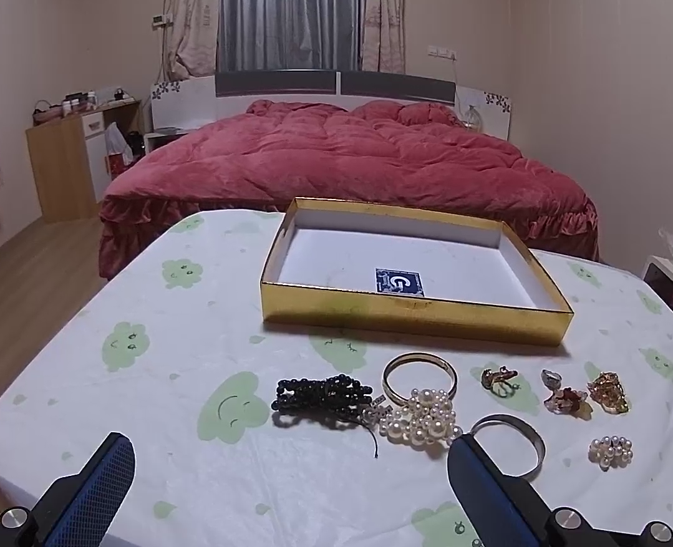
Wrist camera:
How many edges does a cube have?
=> Twelve edges
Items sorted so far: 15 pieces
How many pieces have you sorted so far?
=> I have sorted 15 pieces so far.
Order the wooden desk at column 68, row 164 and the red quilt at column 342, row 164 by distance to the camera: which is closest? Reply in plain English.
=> Looking at the wooden desk at column 68, row 164 and the red quilt at column 342, row 164, the camera sits closer to the red quilt.
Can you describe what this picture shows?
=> Your two gripper fingers are over a table with a cloud-patterned cover, where pieces of jewellery lie in front of a shallow gold-edged box, with a red-covered bed in the background.
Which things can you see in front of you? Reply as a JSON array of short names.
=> ["gold-edged box", "black beads", "pearl-like beads", "gold-coloured bangle", "silver-coloured bangle", "small jewellery pieces", "patterned tablecloth", "bed", "red bedding", "curtains", "wooden desk"]
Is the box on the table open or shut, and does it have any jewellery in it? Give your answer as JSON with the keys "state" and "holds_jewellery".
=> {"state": "open", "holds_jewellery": false}
